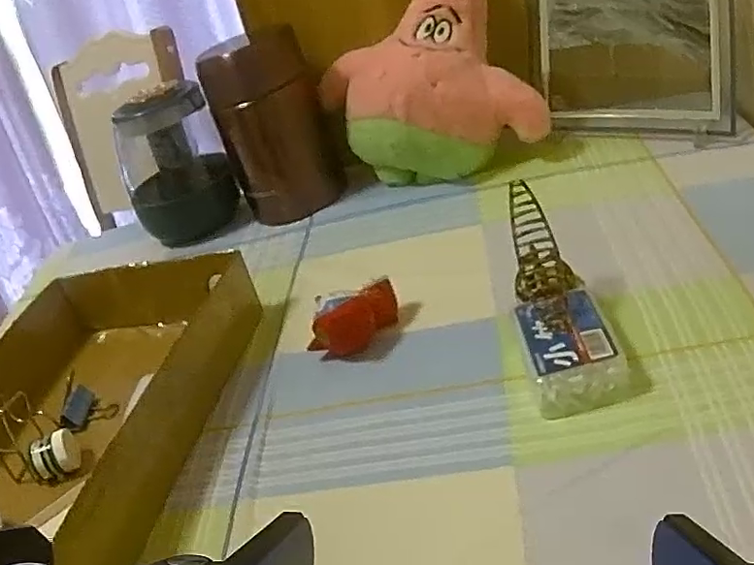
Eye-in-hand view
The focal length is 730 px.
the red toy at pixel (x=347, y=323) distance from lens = 49.6cm
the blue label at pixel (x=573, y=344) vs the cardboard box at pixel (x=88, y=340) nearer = the blue label
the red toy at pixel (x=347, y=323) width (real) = 4.4cm
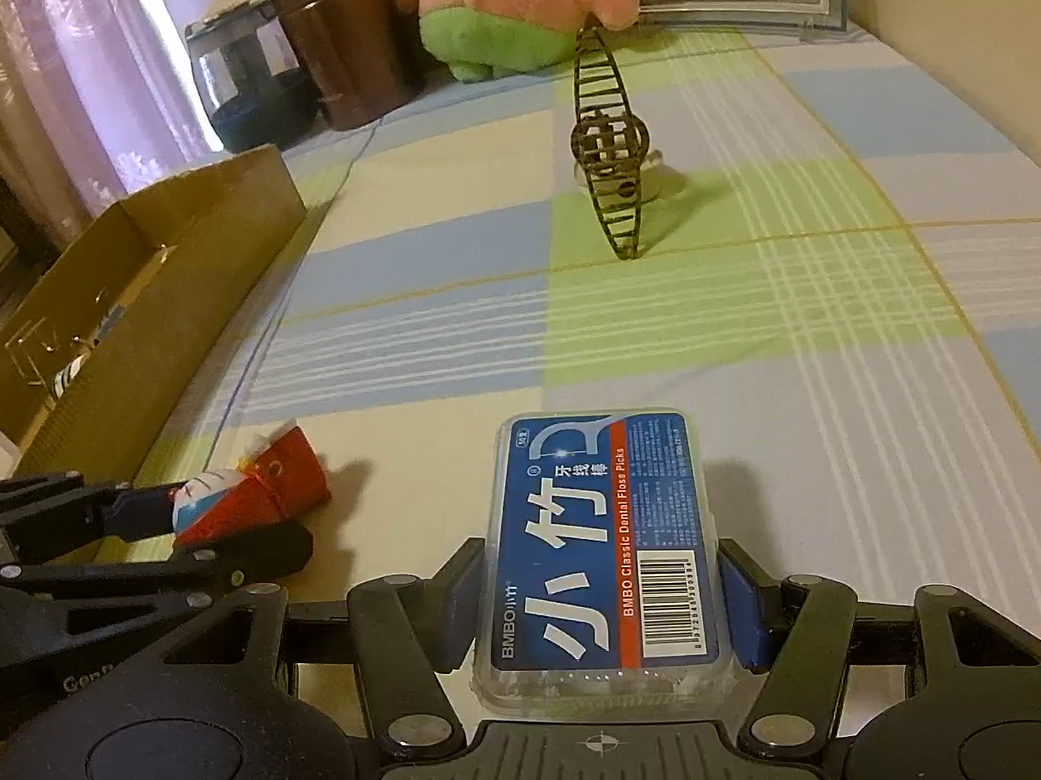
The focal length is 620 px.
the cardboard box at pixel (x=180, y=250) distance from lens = 29.5cm
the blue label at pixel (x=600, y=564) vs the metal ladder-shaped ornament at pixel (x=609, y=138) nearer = the blue label
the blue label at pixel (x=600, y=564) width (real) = 4.2cm
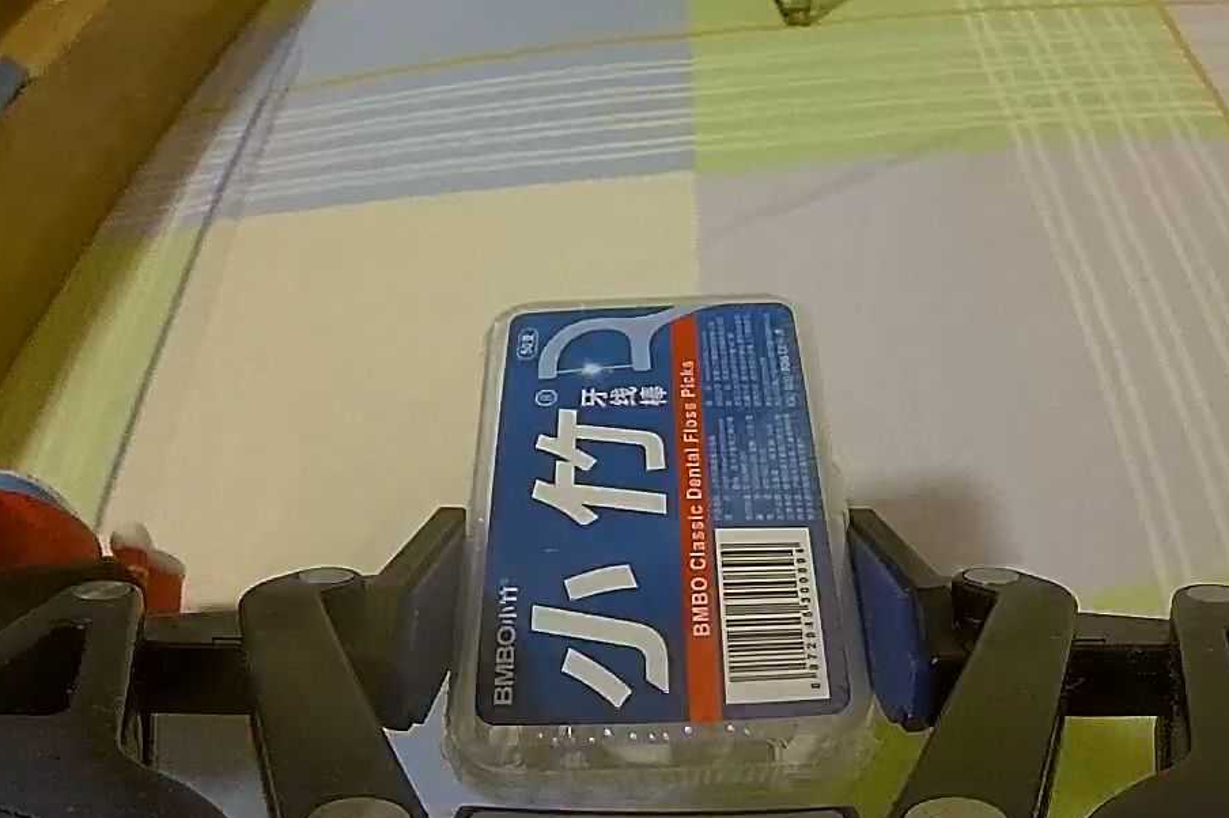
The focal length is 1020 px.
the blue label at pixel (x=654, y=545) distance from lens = 12.3cm
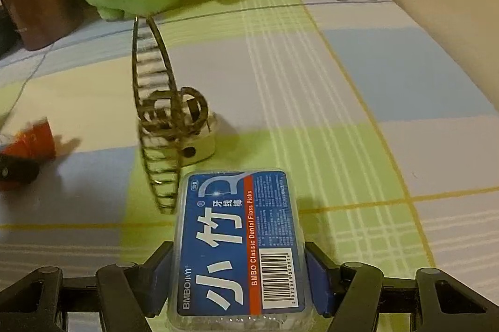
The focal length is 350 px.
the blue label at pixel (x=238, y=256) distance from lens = 12.2cm
